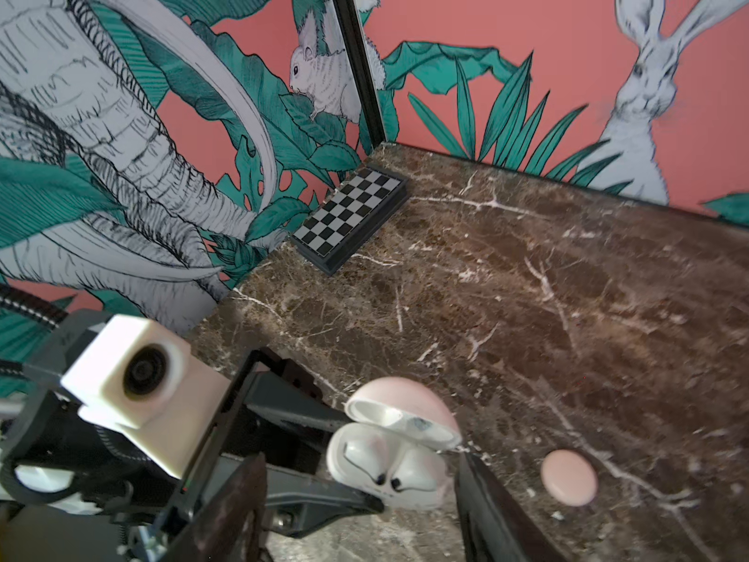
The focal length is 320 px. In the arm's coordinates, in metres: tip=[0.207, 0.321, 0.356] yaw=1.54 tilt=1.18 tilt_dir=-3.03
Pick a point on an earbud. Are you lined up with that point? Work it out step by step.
Earbud: at (419, 473)
Going straight down, the gripper lands at: (381, 491)
Offset right in the image ≈ 0.015 m
Offset up in the image ≈ 0.005 m
Image right, in the arm's axes = (cos(yaw), sin(yaw)) = (cos(1.54), sin(1.54)) = (0.031, 1.000)
Image up, in the arm's axes = (-sin(yaw), cos(yaw)) = (-1.000, 0.031)
Move = offset right × image right + offset up × image up = 0.015 × (0.031, 1.000) + 0.005 × (-1.000, 0.031) = (-0.005, 0.015) m
Goal = tip + move = (0.207, 0.321) + (-0.005, 0.015) = (0.202, 0.336) m
Length of the move = √((-0.005)² + 0.015²) = 0.016 m
Lined up (within 0.02 m)? 0.016 < 0.02, so yes
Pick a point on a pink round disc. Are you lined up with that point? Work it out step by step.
Pink round disc: at (566, 473)
Going straight down, the gripper lands at: (381, 491)
Offset right in the image ≈ 0.132 m
Offset up in the image ≈ 0.050 m
Image right, in the arm's axes = (cos(yaw), sin(yaw)) = (cos(1.54), sin(1.54)) = (0.031, 1.000)
Image up, in the arm's axes = (-sin(yaw), cos(yaw)) = (-1.000, 0.031)
Move = offset right × image right + offset up × image up = 0.132 × (0.031, 1.000) + 0.050 × (-1.000, 0.031) = (-0.046, 0.134) m
Goal = tip + move = (0.207, 0.321) + (-0.046, 0.134) = (0.161, 0.455) m
Length of the move = √((-0.046)² + 0.134²) = 0.142 m
Lined up (within 0.02 m)? 0.142 ≥ 0.02, so no
